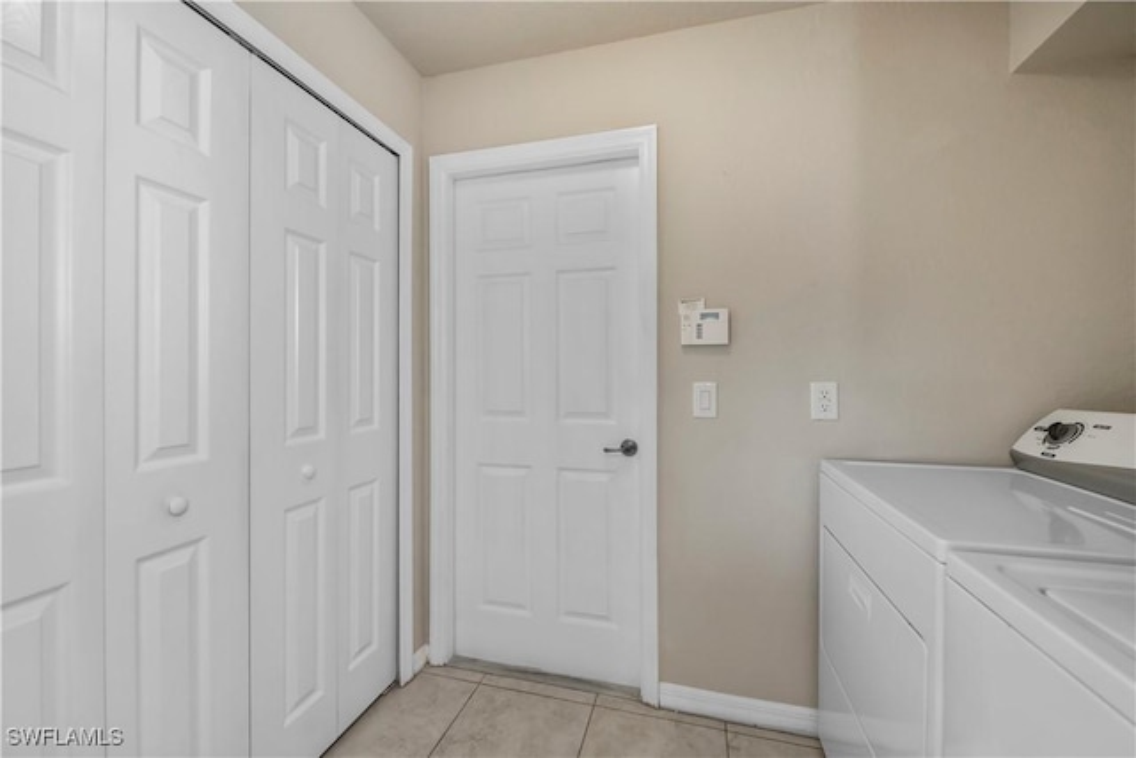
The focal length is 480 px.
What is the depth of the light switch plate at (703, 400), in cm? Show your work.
Endpoints: (704, 381), (704, 418)
Physical size ≈ 13.5 cm
Size in the image = 418 − 381 = 37 px
Depth = focal length × physical size / size in the image = 480 × 13.5 / 37 = 175.1 cm
